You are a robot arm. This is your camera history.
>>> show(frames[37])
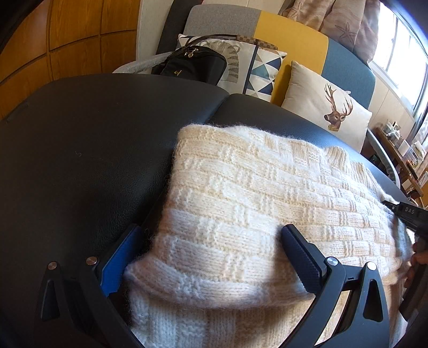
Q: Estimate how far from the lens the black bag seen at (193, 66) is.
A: 536 millimeters.
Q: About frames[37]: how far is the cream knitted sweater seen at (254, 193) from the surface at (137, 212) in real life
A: 94 millimeters or so.
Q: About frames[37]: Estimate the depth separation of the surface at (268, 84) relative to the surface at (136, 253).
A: By about 497 millimeters.
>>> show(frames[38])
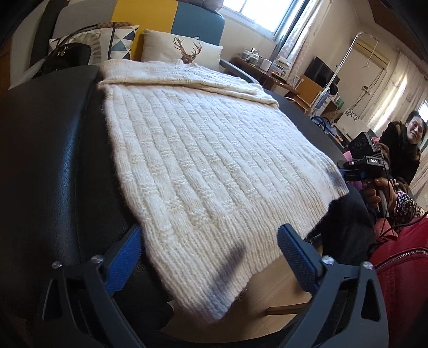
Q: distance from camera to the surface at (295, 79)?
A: About 1167 millimeters from the camera.
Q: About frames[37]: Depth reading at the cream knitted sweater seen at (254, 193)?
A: 118 millimeters.
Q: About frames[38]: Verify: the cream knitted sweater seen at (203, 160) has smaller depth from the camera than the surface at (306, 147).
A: Yes.
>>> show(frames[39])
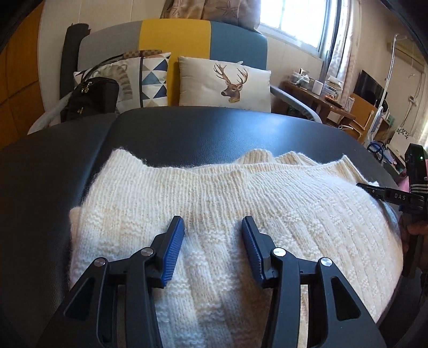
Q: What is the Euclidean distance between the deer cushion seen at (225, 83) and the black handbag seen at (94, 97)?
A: About 596 millimeters apart.
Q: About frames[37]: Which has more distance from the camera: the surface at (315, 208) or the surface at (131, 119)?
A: That would be the surface at (131, 119).
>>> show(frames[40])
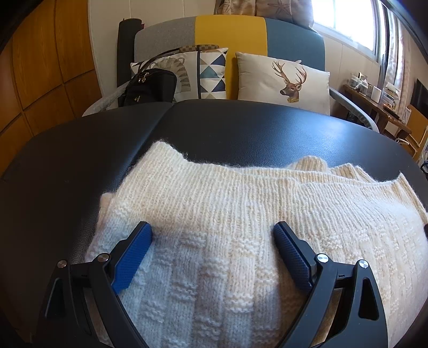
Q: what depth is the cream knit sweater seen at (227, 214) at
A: The camera is 129 millimeters from the cream knit sweater seen at (227, 214).
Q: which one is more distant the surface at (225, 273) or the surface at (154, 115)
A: My answer is the surface at (154, 115).
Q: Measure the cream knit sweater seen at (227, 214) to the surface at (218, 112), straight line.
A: I'd say 246 millimeters.
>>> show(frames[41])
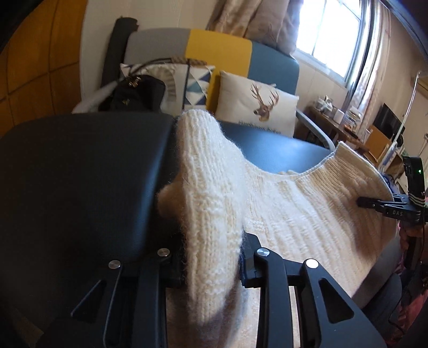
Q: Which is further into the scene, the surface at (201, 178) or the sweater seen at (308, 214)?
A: The farther one is the sweater seen at (308, 214).
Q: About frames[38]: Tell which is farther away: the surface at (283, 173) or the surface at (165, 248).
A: I'd go with the surface at (283, 173).
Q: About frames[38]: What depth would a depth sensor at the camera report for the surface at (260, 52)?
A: It's 1286 millimeters away.
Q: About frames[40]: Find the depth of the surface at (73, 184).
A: About 195 millimeters.
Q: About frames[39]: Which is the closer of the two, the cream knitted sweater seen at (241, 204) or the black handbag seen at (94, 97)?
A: That would be the cream knitted sweater.
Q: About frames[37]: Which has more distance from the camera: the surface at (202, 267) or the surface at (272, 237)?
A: It's the surface at (272, 237).
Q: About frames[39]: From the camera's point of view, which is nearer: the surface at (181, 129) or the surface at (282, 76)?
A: The surface at (181, 129), by the look of it.
